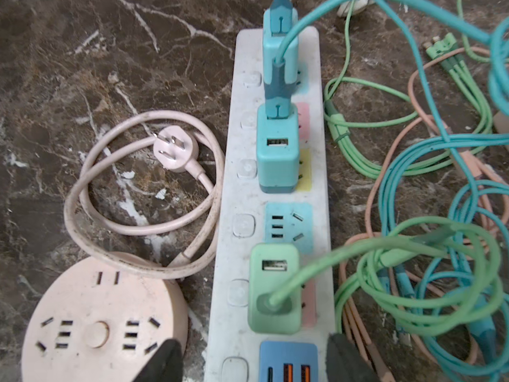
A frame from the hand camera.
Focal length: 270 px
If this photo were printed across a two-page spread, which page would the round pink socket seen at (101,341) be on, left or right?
left
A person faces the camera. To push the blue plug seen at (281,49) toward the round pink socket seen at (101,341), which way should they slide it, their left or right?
right
